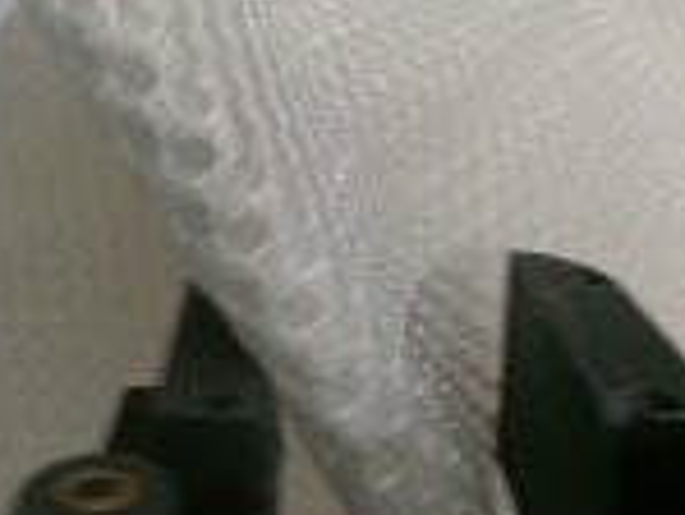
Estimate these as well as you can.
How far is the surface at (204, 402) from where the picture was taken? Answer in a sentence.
From the viewpoint of this photo, the surface at (204, 402) is 0.08 m away.
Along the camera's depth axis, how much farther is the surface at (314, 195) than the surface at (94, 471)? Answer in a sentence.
The additional distance from the camera to the surface at (314, 195), beyond the surface at (94, 471), is 0.02 m.
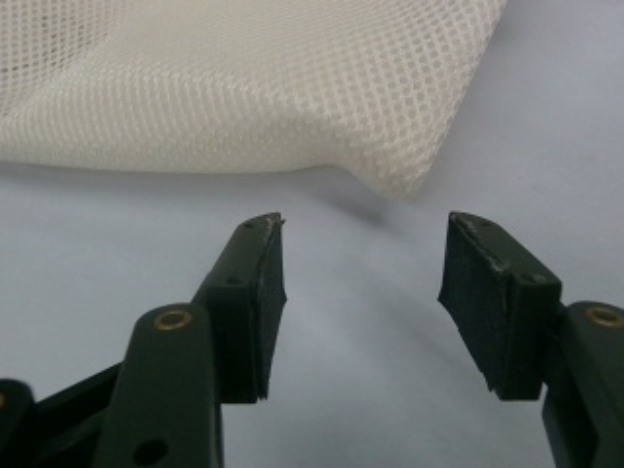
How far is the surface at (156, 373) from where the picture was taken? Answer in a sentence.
From the viewpoint of this photo, the surface at (156, 373) is 0.06 m away.
